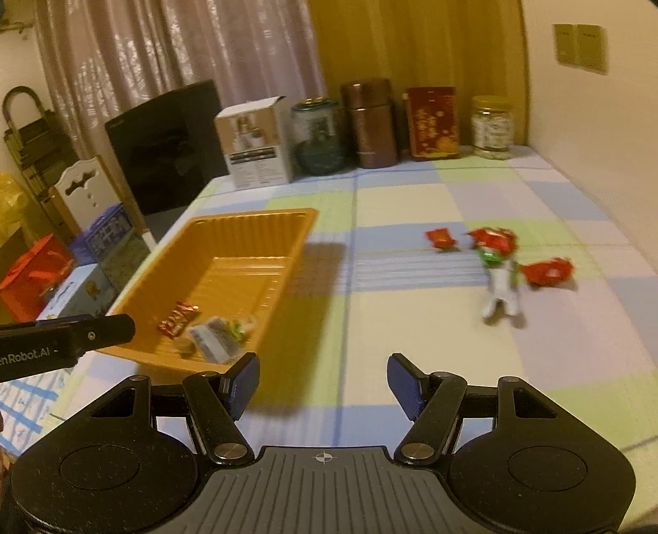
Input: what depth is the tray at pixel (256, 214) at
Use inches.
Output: 17.5
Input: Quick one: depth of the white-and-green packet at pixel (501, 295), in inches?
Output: 11.6
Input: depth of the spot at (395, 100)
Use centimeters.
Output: 65.7
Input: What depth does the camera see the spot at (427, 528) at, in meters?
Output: 0.035
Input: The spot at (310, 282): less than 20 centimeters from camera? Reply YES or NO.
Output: NO
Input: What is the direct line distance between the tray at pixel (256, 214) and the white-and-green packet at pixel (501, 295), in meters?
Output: 0.335
